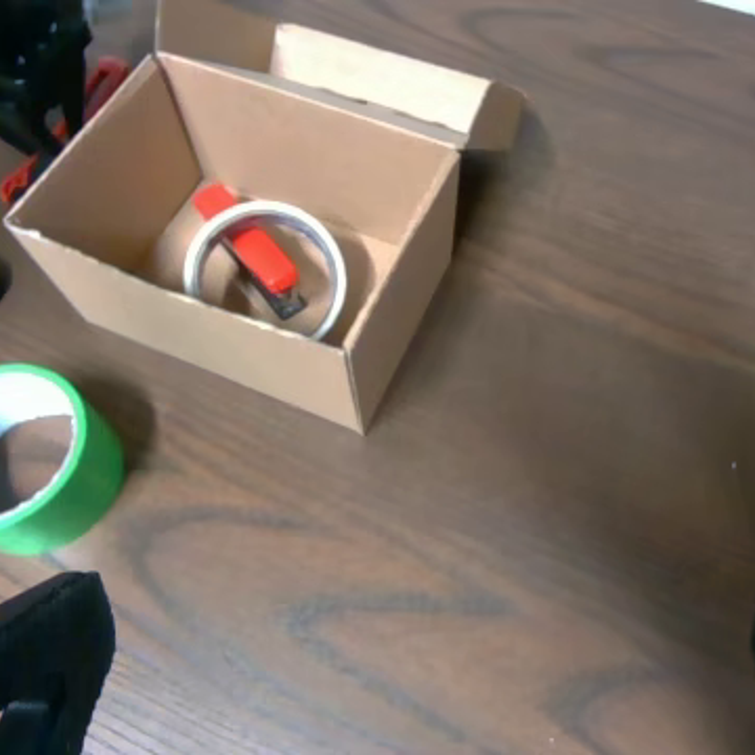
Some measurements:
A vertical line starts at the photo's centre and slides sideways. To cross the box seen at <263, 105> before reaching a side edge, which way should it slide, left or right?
left
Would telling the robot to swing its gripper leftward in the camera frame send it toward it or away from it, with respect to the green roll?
toward it
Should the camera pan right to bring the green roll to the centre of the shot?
no
